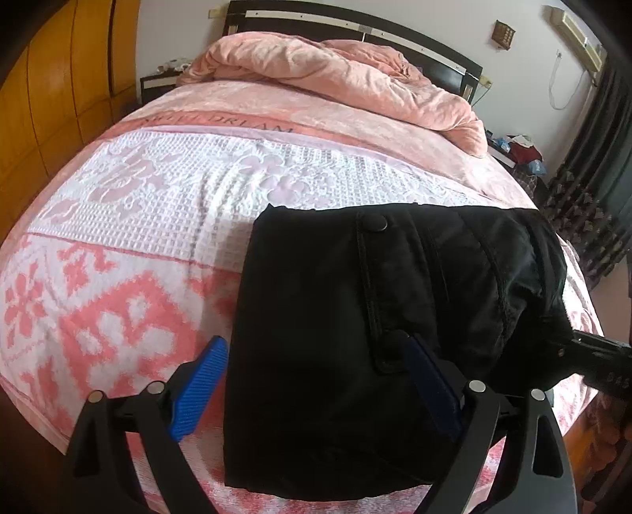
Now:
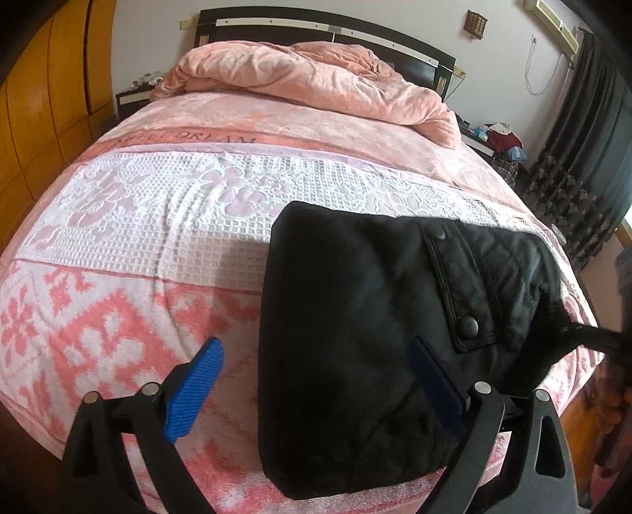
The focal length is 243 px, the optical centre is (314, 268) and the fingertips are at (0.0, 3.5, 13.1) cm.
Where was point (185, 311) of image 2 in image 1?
[225, 300]
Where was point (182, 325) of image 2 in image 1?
[223, 315]
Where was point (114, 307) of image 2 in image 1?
[140, 290]
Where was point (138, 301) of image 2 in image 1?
[170, 286]
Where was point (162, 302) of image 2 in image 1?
[198, 289]
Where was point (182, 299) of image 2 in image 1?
[222, 287]
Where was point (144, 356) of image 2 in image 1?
[175, 348]
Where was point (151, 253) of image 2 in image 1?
[186, 234]
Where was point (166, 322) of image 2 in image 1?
[204, 311]
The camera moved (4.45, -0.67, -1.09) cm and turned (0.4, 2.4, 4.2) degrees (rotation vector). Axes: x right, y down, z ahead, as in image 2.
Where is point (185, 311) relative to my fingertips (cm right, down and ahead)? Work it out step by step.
Match in image 1: (225, 300)
Lens distortion: too large to triangulate
Depth ≈ 22.6 cm
Right of the camera ≈ -13.6 cm
Down from the camera ≈ 4.5 cm
From the fingertips = (right, down, depth) - fingertips = (-13.6, 4.5, 22.6) - (0.0, 3.5, 13.1) = (-13.6, 1.0, 9.5) cm
Is that point where the fingertips would close? no
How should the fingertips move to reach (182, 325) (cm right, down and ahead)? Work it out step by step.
Match in image 1: (223, 315)
Lens distortion: too large to triangulate
Depth ≈ 21.6 cm
Right of the camera ≈ -13.4 cm
Down from the camera ≈ 5.8 cm
From the fingertips = (right, down, depth) - fingertips = (-13.4, 5.8, 21.6) - (0.0, 3.5, 13.1) = (-13.4, 2.3, 8.5) cm
Is that point where the fingertips would close? no
